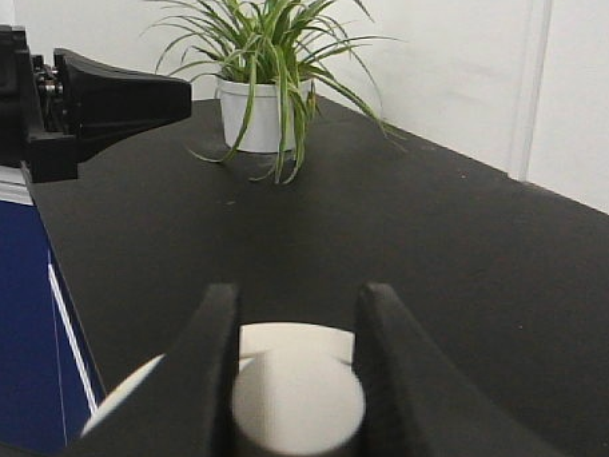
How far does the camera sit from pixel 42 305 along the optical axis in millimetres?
1303

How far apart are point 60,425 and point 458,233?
992mm

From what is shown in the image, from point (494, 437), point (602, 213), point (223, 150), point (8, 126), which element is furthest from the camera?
point (223, 150)

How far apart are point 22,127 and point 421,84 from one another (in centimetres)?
105.9

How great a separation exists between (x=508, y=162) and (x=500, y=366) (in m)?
0.573

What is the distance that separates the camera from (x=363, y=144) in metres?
1.267

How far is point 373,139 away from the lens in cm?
130.8

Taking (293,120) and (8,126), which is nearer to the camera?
(8,126)

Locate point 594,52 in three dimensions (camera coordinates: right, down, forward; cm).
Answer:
(41.8, -25.4, 94.0)

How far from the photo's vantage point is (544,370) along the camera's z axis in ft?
2.081

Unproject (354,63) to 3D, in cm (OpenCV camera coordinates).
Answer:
(11.3, -37.4, 146.4)

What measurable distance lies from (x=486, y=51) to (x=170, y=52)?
716 millimetres

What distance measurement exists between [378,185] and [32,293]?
71.1 centimetres

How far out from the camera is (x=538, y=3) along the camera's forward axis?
3.277ft

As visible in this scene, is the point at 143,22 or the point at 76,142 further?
the point at 143,22

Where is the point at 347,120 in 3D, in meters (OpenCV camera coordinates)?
(0.095, -0.236, 1.426)

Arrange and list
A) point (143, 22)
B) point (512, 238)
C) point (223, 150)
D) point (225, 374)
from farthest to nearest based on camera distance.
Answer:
point (143, 22) > point (223, 150) > point (512, 238) > point (225, 374)

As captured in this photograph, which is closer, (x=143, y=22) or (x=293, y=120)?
(x=293, y=120)

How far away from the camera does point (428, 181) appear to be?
1097mm

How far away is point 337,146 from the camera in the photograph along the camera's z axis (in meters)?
1.251

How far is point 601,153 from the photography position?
96.9cm

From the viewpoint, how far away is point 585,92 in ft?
3.180

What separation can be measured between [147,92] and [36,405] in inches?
49.70
